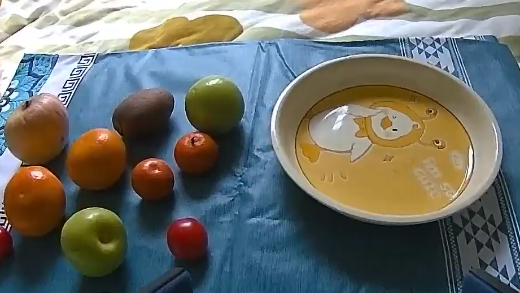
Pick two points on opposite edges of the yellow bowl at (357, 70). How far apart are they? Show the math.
Physical size: about 20.1 cm
Opposite edges: (271, 139), (501, 139)
Apparent size = 501 - 271 = 230 px
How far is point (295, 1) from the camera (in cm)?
92.1
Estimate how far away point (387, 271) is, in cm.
31.0
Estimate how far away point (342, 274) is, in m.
0.307
